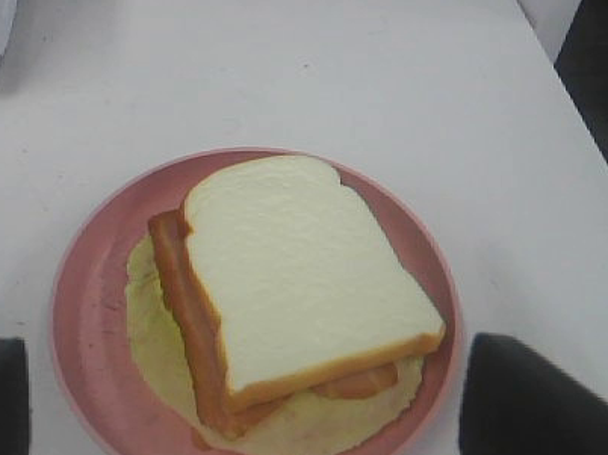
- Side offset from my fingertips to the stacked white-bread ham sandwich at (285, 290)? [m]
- Right 0.023 metres
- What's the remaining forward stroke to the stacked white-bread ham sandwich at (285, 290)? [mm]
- 224 millimetres
